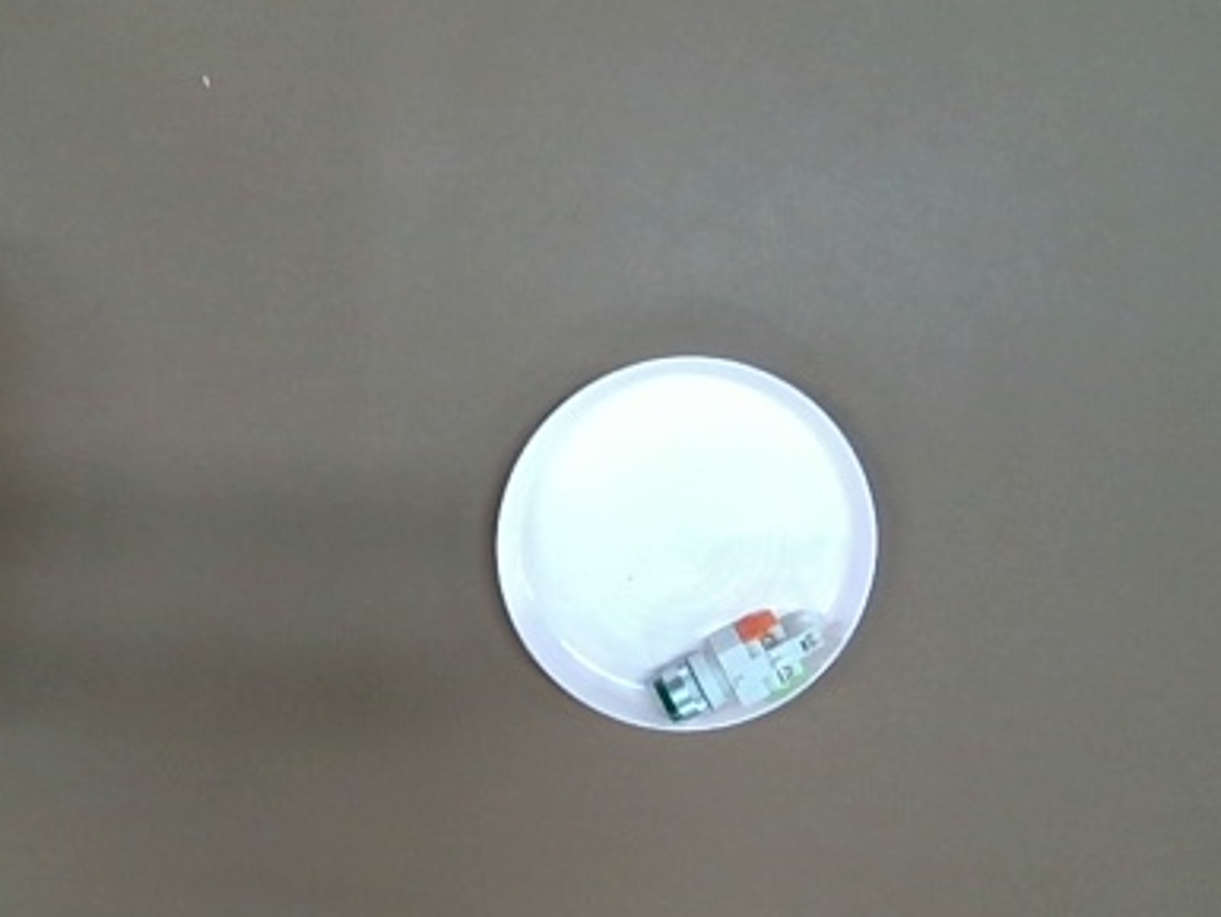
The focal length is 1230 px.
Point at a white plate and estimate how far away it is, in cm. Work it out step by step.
Location: (689, 493)
Edge pixels: (499, 544), (873, 544)
Apparent span = 873 - 499 = 374 px
Actual span ≈ 18.3 cm
Depth = focal length * actual span / apparent span = 1230 * 18.3 / 374 = 60.2 cm
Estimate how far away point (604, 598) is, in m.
0.615
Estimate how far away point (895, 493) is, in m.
0.607
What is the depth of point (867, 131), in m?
0.581
